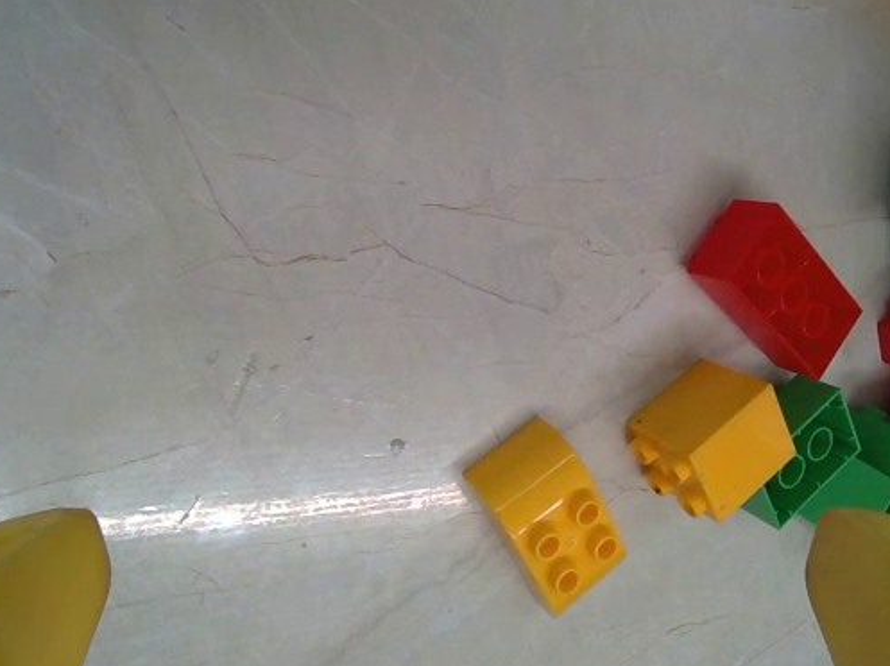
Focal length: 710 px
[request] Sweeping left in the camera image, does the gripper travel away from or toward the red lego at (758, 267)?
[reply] Away from.
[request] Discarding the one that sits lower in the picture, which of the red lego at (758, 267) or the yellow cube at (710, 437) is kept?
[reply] The red lego.
